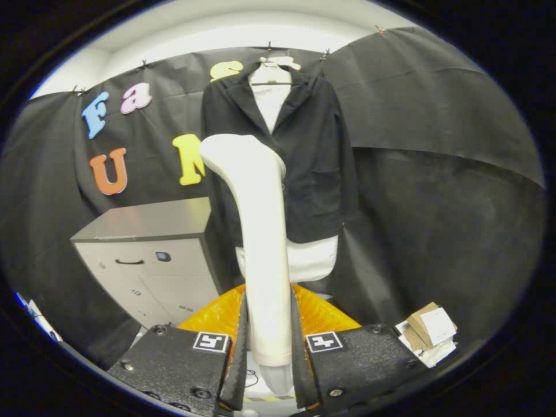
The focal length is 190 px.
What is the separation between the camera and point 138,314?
517 mm

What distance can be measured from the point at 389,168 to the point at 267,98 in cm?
57.5

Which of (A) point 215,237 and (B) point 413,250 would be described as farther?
(B) point 413,250

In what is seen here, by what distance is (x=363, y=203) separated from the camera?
90.8 centimetres

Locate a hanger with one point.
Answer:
(272, 72)

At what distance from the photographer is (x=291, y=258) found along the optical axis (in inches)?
23.13

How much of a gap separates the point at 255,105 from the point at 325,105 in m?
0.221

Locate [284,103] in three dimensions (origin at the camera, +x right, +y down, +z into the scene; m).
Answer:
(0.020, -0.350, 0.463)

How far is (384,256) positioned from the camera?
0.836 m

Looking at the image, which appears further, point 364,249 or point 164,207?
point 364,249

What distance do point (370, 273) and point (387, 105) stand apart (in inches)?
40.87

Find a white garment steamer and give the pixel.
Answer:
(259, 231)

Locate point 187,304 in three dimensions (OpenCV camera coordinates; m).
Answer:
(-0.323, 0.395, 0.525)

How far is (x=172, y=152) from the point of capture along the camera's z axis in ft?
2.805

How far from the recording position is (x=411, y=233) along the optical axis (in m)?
0.640

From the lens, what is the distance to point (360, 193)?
35.58 inches

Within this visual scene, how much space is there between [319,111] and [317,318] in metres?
0.588

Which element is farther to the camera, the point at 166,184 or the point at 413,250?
the point at 166,184

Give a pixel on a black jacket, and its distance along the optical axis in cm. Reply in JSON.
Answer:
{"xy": [302, 150], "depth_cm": 51.8}

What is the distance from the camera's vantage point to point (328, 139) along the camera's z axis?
20.41 inches

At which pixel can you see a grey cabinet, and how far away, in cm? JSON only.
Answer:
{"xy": [152, 255], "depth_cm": 43.1}
